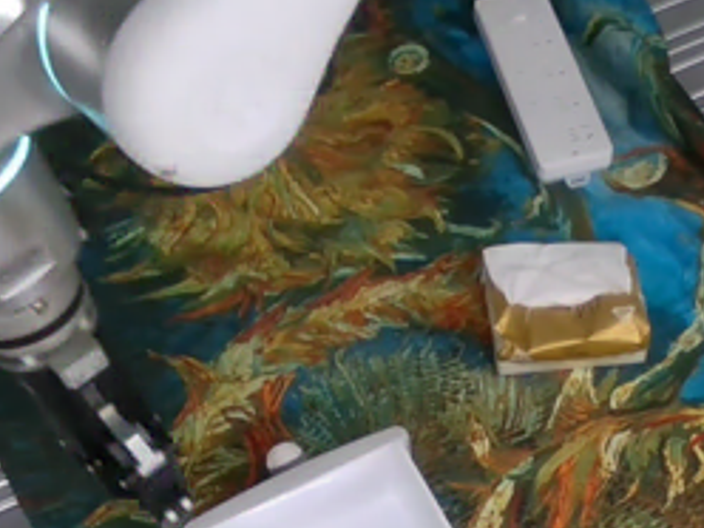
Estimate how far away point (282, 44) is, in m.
0.565
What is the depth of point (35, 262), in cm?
68.3
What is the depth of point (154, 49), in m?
0.537
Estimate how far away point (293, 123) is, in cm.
59.7
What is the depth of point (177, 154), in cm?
56.7
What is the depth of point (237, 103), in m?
0.568
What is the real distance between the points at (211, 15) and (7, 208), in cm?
18.3
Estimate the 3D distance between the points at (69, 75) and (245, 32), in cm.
8.8
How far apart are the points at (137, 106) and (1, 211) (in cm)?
14.9
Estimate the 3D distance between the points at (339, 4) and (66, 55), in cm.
12.1
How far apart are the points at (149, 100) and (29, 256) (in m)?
0.172
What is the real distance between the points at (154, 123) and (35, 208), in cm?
15.2
